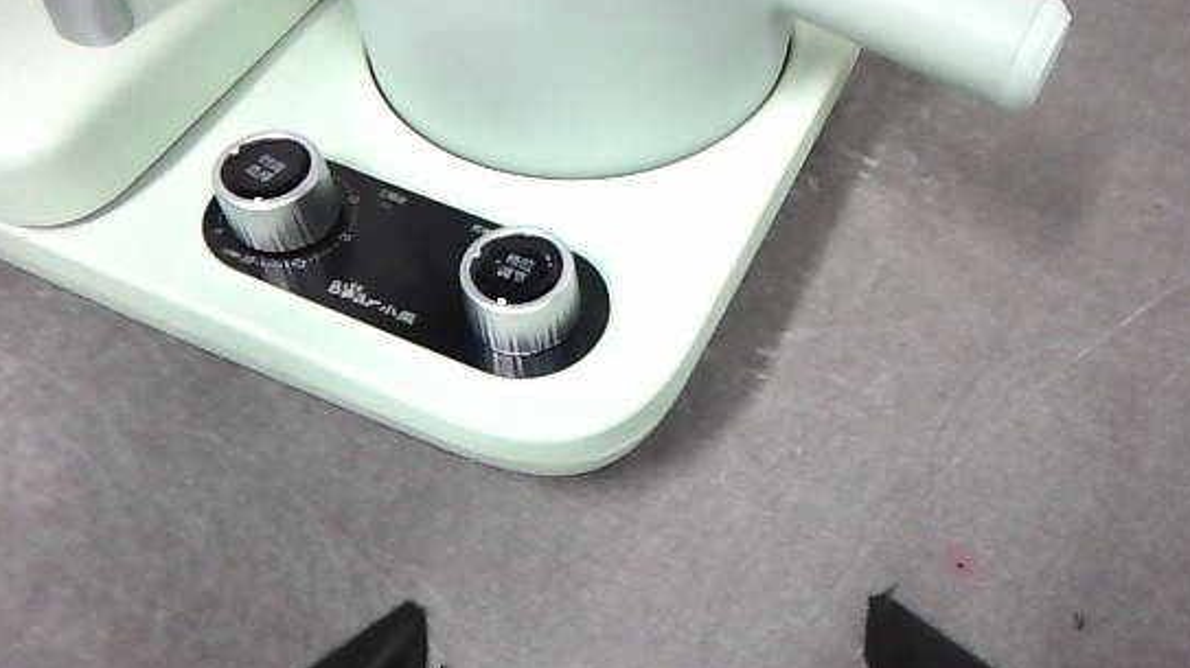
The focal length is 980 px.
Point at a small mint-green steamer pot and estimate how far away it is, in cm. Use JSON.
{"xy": [610, 49], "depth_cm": 28.1}
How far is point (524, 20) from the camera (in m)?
0.273
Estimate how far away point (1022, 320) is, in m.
0.362
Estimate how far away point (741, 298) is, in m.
0.367
